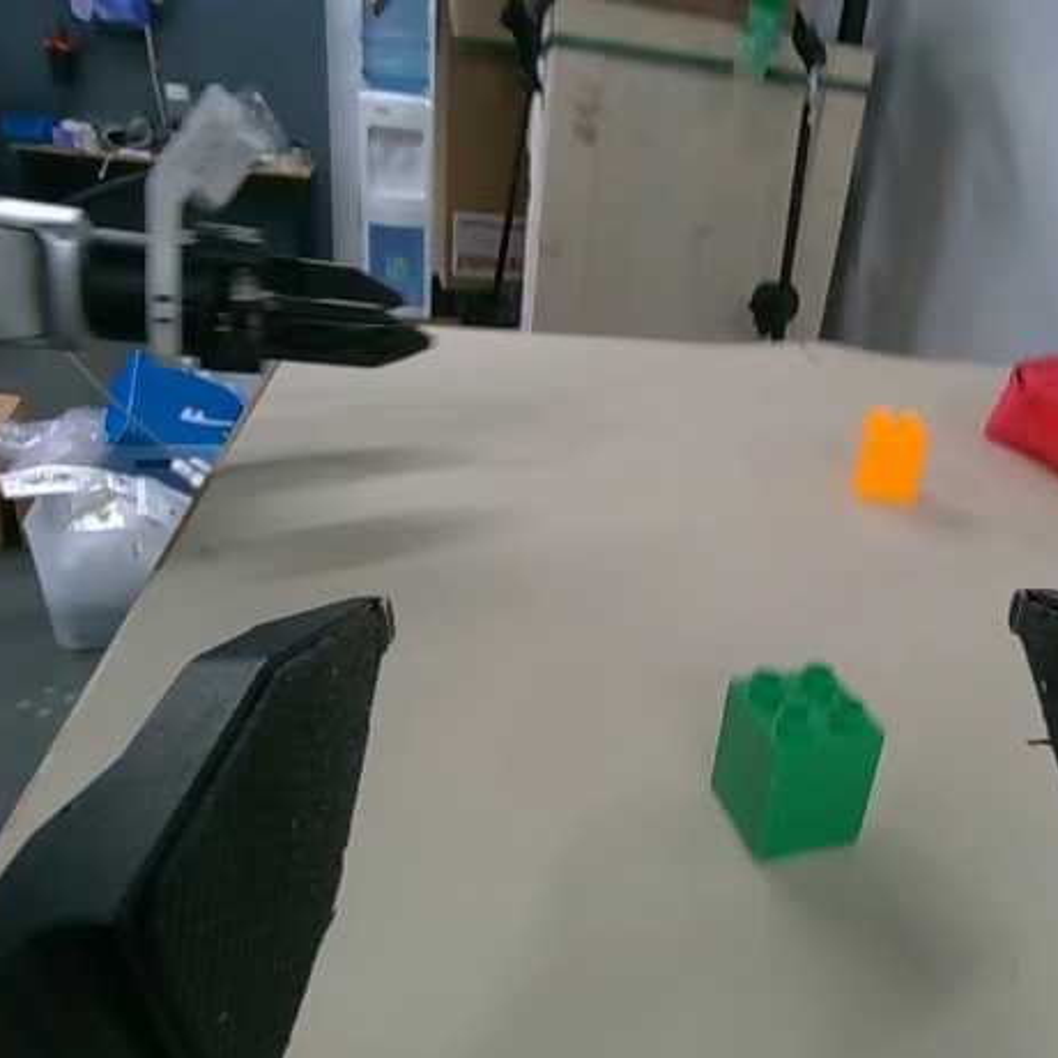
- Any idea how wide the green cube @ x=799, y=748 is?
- 4.2cm.
